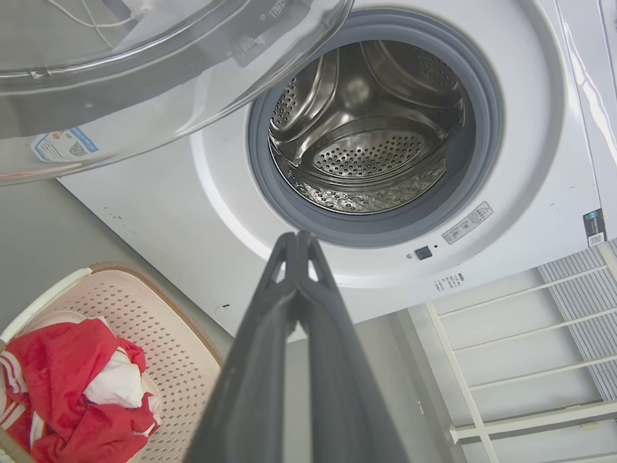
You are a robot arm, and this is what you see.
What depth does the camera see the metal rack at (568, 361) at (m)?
1.554

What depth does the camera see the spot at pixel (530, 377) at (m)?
1.625

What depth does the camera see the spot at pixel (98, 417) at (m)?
0.383

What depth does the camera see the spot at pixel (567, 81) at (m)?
0.353

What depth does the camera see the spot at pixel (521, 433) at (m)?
1.604

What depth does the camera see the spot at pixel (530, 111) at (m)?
0.387

